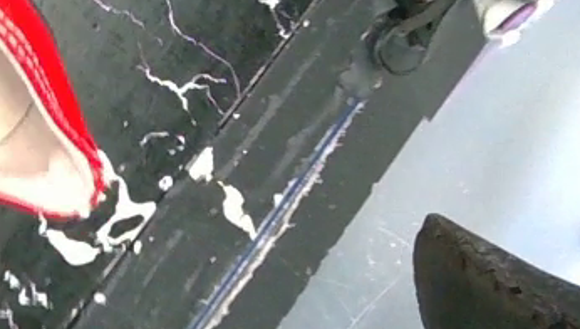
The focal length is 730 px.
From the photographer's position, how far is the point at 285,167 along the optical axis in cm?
35.7

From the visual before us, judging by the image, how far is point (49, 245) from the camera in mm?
275

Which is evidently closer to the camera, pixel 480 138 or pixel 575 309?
pixel 575 309

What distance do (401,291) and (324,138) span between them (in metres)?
0.158

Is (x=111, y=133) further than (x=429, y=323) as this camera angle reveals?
Yes

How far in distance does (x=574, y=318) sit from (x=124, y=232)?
23.1cm

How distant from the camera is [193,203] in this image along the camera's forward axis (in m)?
0.322

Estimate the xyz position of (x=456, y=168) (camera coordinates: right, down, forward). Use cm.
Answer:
(10.5, 0.2, 47.8)

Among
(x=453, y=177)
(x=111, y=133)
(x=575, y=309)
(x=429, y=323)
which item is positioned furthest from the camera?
(x=453, y=177)

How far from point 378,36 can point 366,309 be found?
0.580 feet

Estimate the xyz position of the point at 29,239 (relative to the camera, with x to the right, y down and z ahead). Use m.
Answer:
(-0.099, 0.028, 0.268)

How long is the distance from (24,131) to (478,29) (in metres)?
0.322

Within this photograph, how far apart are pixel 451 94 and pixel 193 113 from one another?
194 millimetres

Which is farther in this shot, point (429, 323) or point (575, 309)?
point (429, 323)

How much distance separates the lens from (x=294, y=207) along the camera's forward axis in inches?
14.65

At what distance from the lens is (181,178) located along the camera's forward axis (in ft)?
1.023

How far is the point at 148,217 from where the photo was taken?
306 mm

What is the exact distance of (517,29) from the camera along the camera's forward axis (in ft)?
1.532

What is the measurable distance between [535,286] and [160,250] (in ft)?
0.766

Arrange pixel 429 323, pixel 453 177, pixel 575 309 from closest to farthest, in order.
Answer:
pixel 575 309
pixel 429 323
pixel 453 177

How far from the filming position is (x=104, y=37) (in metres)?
0.259

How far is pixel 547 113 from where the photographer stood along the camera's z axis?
0.545m

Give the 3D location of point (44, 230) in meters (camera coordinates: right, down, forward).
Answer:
(-0.094, 0.025, 0.270)
